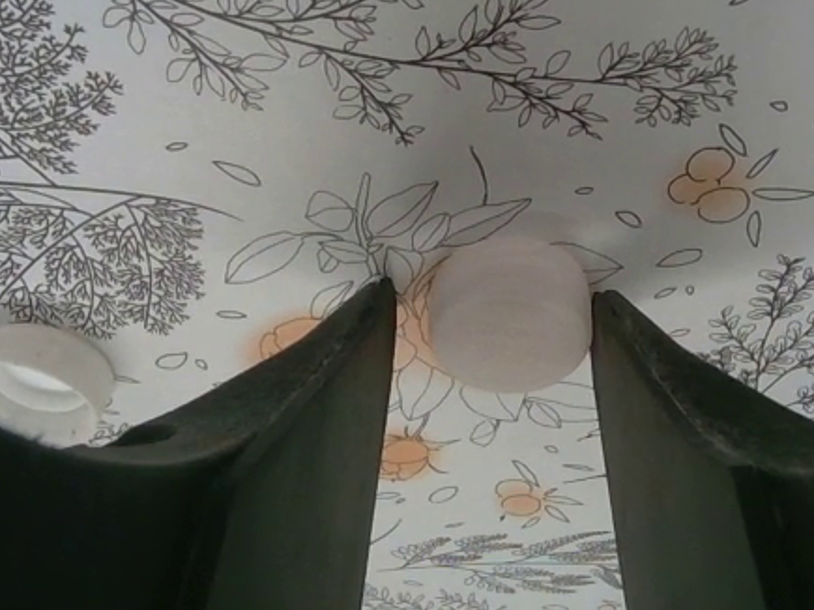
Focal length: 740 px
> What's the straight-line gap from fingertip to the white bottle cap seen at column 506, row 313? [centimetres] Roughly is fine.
around 1 cm
